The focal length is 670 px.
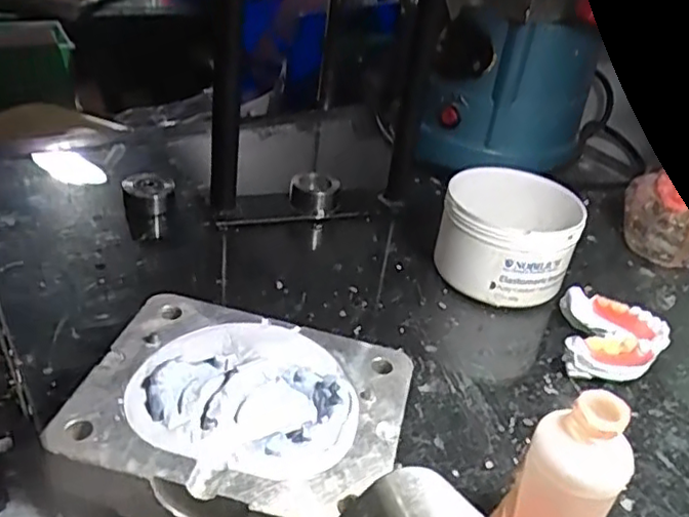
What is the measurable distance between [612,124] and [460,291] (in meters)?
0.332

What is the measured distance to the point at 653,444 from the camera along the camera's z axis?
35.3 centimetres

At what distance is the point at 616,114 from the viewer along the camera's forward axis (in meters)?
0.656

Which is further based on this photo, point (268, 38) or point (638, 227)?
point (268, 38)

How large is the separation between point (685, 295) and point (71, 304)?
0.417 metres

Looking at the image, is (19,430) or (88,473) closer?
(88,473)

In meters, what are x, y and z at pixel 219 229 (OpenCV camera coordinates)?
(-0.088, -0.021, 0.473)

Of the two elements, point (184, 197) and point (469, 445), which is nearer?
point (469, 445)

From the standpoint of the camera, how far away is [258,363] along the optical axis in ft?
1.033

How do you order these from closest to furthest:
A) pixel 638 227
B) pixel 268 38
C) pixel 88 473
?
pixel 88 473 → pixel 638 227 → pixel 268 38

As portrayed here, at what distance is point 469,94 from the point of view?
55.6 cm

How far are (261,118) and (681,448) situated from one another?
0.472m

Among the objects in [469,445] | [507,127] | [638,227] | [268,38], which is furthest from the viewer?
[268,38]

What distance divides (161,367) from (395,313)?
164 millimetres

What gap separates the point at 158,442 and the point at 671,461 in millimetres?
258

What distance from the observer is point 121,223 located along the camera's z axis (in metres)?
0.473

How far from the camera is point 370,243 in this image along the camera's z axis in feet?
1.587

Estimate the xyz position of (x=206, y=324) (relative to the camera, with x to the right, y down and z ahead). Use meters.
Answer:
(-0.069, 0.033, 0.334)

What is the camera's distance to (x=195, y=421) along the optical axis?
0.285 meters

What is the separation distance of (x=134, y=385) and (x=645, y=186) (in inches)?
15.37

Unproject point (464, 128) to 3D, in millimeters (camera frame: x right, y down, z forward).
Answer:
(101, -109, 560)

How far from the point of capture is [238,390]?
0.301m

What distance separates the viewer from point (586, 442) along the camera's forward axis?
245 millimetres
